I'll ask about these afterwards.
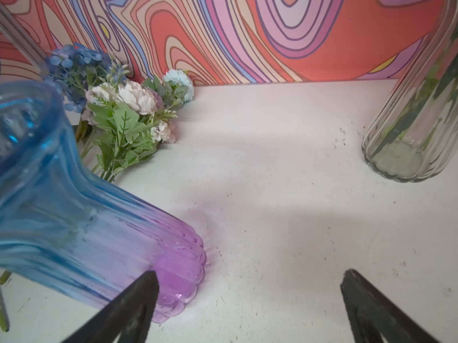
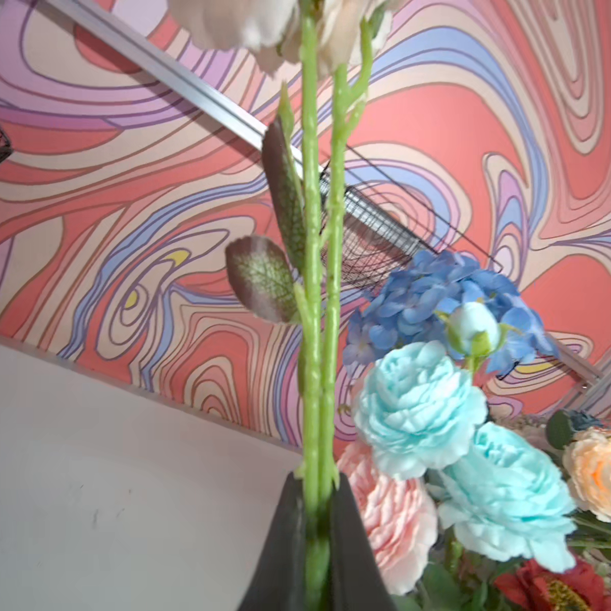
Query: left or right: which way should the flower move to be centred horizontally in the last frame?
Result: left
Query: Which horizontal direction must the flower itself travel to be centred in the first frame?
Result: right
